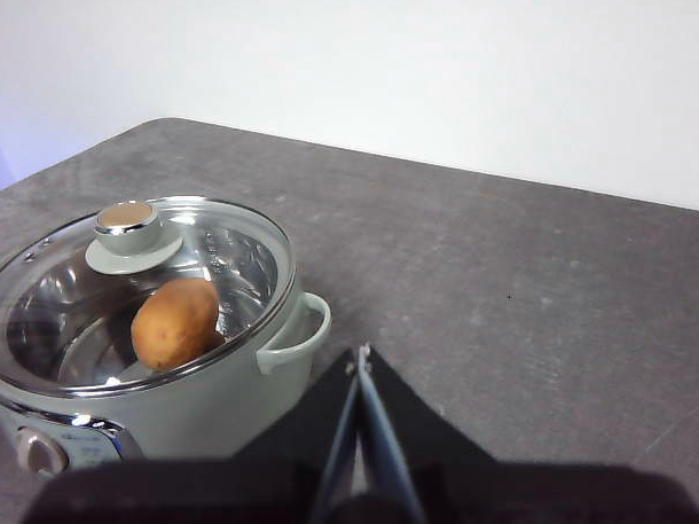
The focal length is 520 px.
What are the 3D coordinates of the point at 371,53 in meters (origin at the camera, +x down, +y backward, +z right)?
(-0.326, -0.808, 0.035)

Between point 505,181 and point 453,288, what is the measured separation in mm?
279

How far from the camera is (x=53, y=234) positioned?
45.6 cm

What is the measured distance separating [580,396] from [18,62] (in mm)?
1329

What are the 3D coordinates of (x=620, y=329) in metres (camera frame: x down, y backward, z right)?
(0.069, -0.527, 0.278)

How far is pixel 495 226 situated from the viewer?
69.2 centimetres

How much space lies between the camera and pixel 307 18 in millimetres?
825

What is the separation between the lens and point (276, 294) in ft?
1.302

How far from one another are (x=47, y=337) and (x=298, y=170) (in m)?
0.502

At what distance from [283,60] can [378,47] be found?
0.182m

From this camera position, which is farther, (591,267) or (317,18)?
(317,18)

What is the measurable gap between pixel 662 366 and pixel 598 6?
44.1 centimetres

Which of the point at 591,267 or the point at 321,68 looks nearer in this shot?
the point at 591,267

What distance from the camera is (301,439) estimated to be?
84mm

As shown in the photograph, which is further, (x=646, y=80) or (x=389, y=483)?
(x=646, y=80)

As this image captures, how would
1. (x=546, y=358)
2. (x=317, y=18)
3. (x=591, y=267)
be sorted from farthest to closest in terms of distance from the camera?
(x=317, y=18)
(x=591, y=267)
(x=546, y=358)

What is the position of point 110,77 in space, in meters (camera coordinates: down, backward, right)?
(-0.382, -1.085, -0.494)

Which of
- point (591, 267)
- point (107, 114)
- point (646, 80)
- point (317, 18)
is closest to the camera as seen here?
point (591, 267)

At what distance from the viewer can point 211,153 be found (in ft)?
3.034

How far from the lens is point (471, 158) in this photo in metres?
0.825

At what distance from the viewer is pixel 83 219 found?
0.474 m

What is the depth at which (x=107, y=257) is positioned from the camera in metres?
0.379

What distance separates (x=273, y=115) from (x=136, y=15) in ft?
1.021
